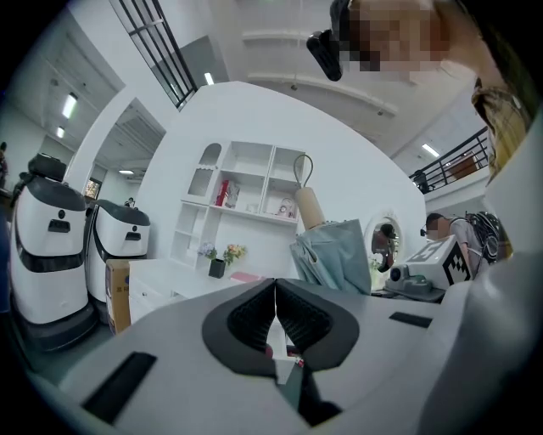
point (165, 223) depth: 1.140 m.
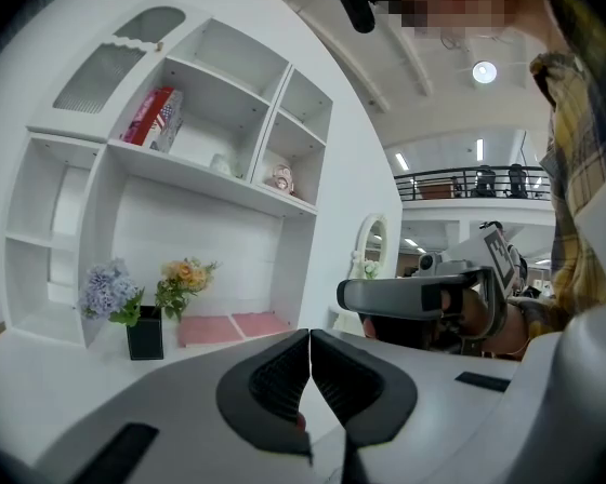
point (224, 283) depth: 0.640 m.
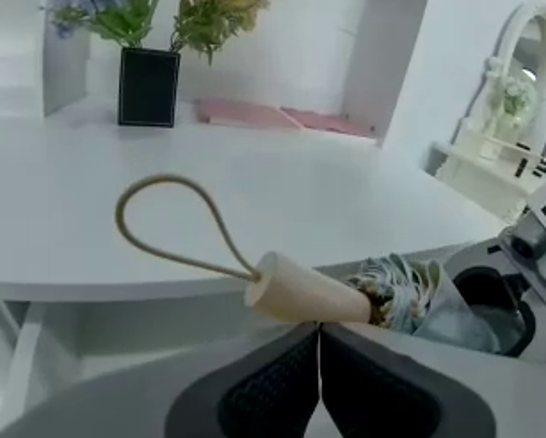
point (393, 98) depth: 0.559 m.
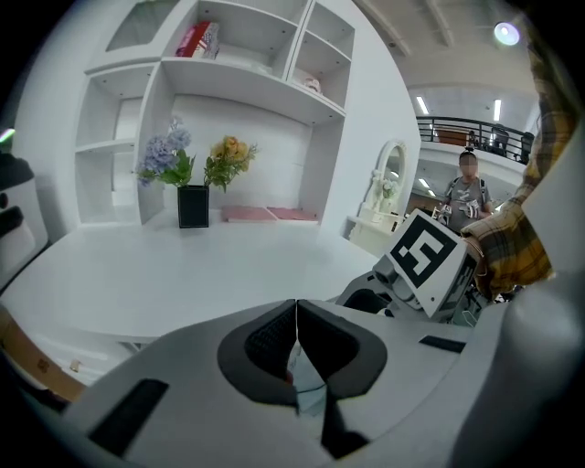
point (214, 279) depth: 0.207 m.
